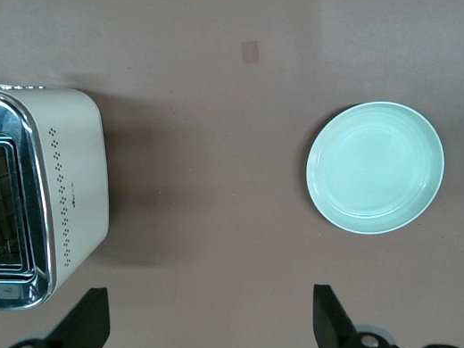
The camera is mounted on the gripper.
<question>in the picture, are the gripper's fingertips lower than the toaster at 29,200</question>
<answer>Yes.</answer>
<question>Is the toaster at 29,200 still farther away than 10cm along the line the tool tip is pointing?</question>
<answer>yes</answer>
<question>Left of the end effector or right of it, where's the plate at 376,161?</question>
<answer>Easy: right.</answer>
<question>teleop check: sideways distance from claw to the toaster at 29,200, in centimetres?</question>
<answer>20.5cm left, roughly.</answer>
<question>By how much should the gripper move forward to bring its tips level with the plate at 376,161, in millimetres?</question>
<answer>Still 352mm.</answer>
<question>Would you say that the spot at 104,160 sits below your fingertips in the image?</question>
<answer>No.</answer>
